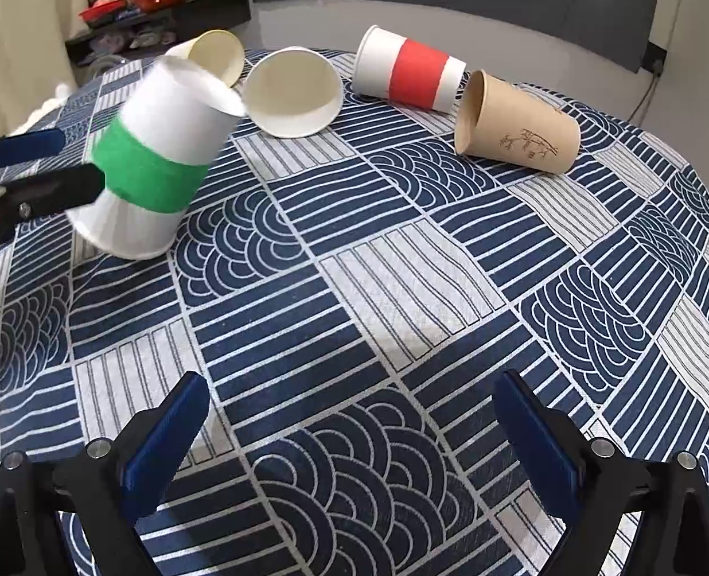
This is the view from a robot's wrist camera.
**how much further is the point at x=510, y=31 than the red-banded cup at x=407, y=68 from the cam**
About 422 mm.

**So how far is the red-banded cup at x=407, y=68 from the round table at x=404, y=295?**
About 206 mm.

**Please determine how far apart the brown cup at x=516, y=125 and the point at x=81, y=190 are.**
About 251 mm.

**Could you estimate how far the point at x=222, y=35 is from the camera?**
About 283 mm.

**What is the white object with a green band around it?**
A paper cup

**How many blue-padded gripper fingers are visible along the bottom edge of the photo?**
Two

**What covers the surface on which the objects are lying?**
A blue and white patterned tablecloth

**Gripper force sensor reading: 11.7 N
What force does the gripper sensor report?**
11.7 N

